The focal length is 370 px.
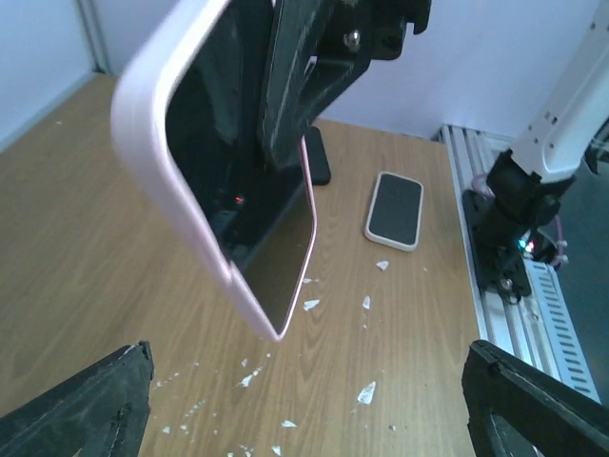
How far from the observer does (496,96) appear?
714mm

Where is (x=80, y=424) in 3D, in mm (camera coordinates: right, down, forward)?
(-41, 35, 67)

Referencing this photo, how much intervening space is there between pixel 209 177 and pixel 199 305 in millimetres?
361

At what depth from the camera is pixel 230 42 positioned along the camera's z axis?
9.2 centimetres

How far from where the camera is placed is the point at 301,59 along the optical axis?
11.8 centimetres

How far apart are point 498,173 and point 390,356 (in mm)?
272

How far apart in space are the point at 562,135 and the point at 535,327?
0.772 ft

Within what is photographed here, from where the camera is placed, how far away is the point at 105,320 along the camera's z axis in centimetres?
40.0

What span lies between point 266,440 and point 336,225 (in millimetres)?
294

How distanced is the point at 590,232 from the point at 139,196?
705mm

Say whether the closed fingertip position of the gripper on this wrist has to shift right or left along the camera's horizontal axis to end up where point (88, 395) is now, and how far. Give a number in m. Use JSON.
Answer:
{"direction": "left", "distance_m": 0.041}

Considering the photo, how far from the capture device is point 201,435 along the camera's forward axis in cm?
34.0

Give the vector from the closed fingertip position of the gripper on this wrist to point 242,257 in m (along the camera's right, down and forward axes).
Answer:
(-0.020, -0.026, 0.025)

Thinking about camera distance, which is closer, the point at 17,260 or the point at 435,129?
the point at 17,260

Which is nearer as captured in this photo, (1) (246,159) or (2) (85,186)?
(1) (246,159)

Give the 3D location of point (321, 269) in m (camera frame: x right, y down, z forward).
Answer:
(0.023, 0.048, 0.484)

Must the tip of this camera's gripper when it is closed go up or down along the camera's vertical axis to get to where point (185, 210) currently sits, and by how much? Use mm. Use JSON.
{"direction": "up", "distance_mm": 39}

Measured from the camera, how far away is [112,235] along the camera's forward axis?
0.476 meters

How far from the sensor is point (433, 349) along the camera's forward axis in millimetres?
429

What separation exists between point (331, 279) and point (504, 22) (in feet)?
1.745

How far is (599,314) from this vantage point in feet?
1.616

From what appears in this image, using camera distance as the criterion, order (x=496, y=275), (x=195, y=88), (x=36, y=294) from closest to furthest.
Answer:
(x=195, y=88)
(x=36, y=294)
(x=496, y=275)

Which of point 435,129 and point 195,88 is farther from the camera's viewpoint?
point 435,129

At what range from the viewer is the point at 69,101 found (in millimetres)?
654

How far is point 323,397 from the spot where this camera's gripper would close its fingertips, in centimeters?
31.2

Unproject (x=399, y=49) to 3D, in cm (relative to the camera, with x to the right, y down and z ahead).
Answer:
(4.2, -7.9, 16.1)

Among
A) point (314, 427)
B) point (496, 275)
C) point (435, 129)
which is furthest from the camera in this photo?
point (435, 129)
